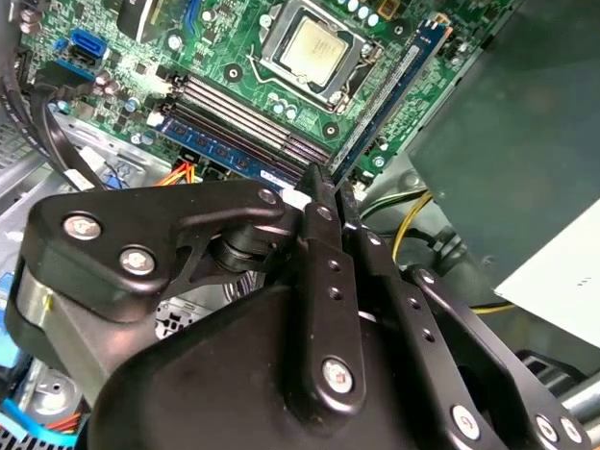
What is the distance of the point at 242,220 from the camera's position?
10.5cm

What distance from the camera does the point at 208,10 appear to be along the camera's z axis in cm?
22.1

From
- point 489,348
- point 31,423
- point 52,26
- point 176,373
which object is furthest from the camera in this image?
point 52,26

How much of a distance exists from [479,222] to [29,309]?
0.590 feet

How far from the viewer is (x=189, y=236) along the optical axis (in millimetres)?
92

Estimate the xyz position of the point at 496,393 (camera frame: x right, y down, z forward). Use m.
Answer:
(0.048, 0.041, 0.093)

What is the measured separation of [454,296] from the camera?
118 millimetres

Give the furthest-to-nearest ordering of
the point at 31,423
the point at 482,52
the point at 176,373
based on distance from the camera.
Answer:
the point at 482,52, the point at 31,423, the point at 176,373

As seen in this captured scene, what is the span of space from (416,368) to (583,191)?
11.5 cm

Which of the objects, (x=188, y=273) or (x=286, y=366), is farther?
(x=188, y=273)

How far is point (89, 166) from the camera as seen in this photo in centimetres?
22.2

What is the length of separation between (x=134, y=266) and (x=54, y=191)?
7.57 inches

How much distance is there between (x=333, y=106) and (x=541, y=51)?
4.72 inches

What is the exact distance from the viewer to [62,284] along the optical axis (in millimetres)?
70

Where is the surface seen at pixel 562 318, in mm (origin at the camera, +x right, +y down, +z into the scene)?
(117, 42, 169)

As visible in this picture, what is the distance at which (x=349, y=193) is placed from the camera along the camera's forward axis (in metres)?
0.161

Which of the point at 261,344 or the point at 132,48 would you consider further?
the point at 132,48

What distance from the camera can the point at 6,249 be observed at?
0.179m

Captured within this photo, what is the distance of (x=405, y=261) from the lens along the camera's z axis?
13.62 inches

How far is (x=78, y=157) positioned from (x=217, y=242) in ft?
0.466

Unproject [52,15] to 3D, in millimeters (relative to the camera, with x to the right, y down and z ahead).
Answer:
(-147, -124, 220)

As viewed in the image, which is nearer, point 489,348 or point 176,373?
point 176,373

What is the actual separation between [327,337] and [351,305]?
0.015 meters
